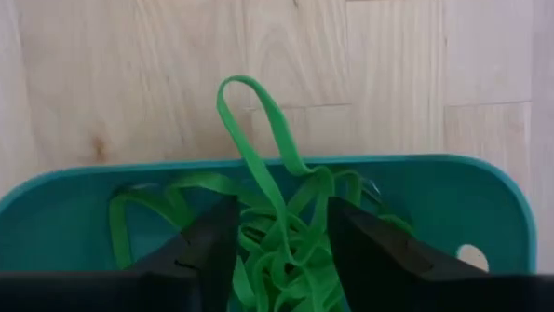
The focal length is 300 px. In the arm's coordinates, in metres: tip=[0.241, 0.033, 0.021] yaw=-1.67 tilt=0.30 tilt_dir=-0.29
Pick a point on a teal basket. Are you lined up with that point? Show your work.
Teal basket: at (42, 233)
Where the gripper would land: (286, 205)
Error right in the picture ≈ -0.075 m
Error up in the picture ≈ -0.002 m
Picture right, in the arm's axes = (cos(yaw), sin(yaw)) = (cos(-1.67), sin(-1.67)) = (-0.099, -0.995)
Picture up, in the arm's axes = (-sin(yaw), cos(yaw)) = (0.995, -0.099)
Move = error right × picture right + error up × picture up = -0.075 × (-0.099, -0.995) + (-0.002) × (0.995, -0.099) = (0.005, 0.075) m
Target = tip + move = (0.241, 0.033) + (0.005, 0.075) = (0.246, 0.108) m
Distance to move = √(0.005² + 0.075²) = 0.075 m
Lined up (within 0.02 m)? 0.075 ≥ 0.02, so no
